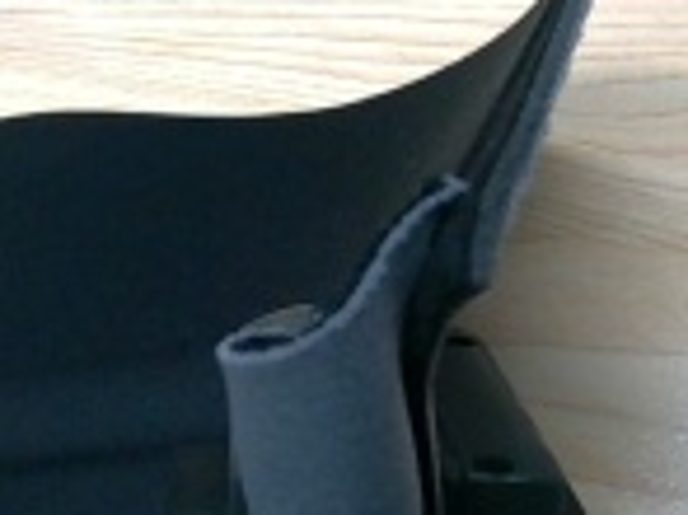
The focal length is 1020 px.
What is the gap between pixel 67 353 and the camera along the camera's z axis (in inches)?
7.27

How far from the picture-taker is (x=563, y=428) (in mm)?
154

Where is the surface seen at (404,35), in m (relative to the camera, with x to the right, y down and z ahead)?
(0.012, -0.047, 0.226)

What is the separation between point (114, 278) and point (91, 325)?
10 mm

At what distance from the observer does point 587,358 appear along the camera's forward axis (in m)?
0.160

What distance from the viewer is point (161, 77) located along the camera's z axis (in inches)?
9.50

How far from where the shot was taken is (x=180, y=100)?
23.3cm

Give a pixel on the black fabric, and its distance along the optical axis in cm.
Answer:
[30,292], 19.4 cm

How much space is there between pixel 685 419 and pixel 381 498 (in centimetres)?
9.6

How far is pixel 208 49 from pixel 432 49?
0.183ft

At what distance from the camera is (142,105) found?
0.236 metres

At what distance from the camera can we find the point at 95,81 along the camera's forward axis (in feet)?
0.812

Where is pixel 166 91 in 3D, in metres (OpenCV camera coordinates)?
(-0.041, -0.038, 0.237)

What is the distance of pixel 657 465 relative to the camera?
146 millimetres
